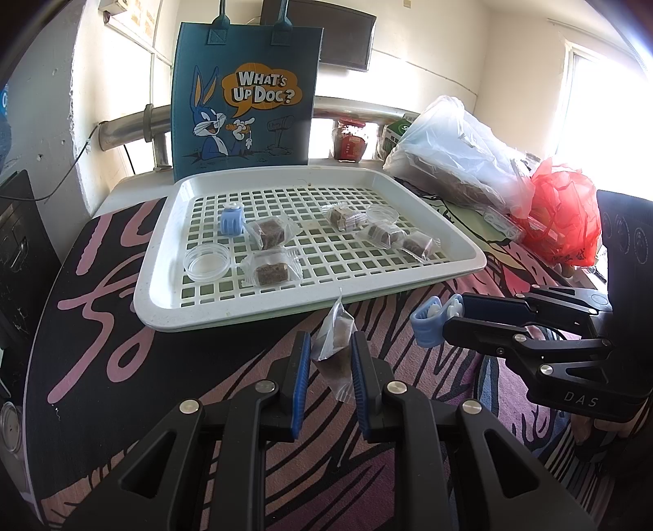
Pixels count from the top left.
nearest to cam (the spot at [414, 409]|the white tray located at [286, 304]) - The spot at [414, 409].
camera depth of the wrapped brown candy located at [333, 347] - 117 mm.
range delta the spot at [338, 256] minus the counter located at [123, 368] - 109 mm.
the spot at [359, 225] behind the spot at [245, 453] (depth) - 217 mm.
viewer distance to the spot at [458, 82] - 1561 mm.
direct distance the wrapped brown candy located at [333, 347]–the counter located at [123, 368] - 148 mm.
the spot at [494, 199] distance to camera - 380 mm.
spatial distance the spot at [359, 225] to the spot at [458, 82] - 2427 mm.
